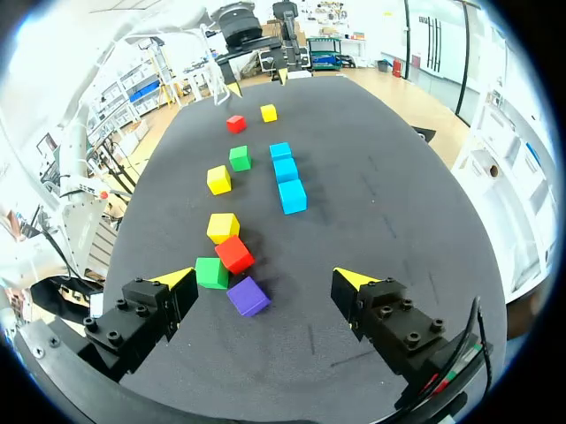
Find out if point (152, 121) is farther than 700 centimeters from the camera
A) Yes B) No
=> B) No
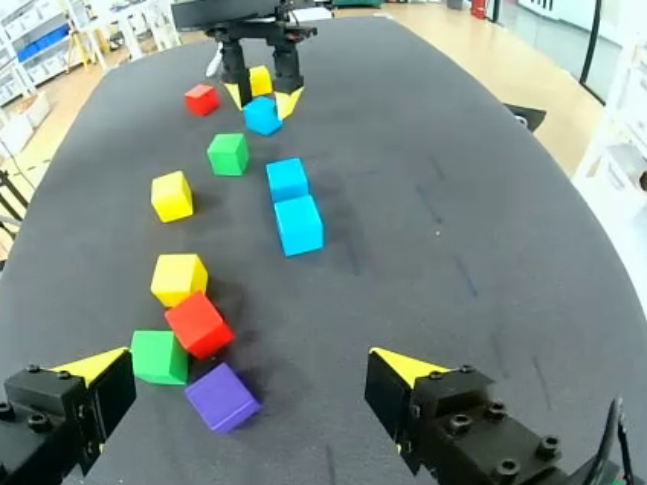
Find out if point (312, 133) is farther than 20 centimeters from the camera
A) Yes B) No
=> A) Yes
